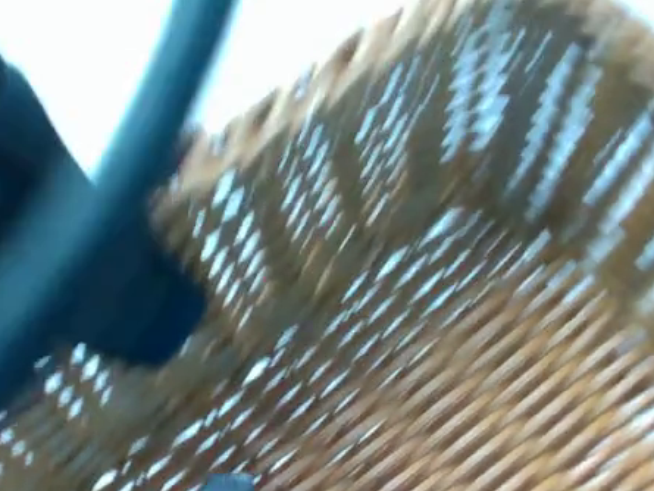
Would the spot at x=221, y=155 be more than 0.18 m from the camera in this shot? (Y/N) Y
